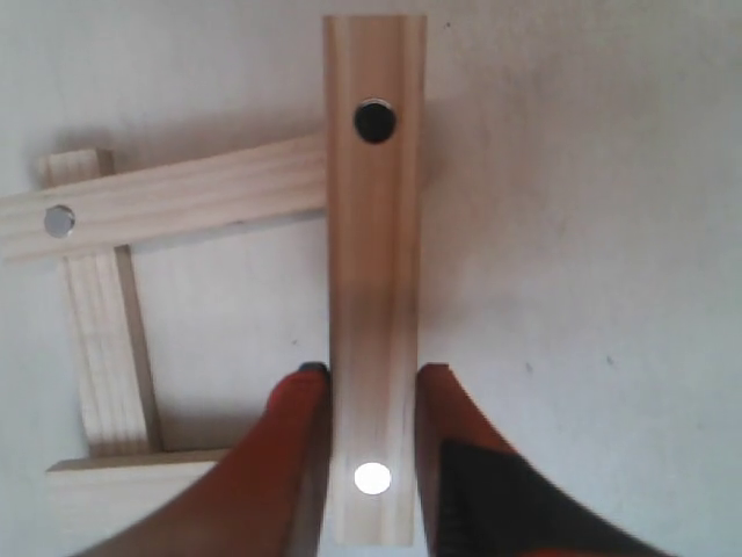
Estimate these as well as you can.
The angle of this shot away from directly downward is 15°.
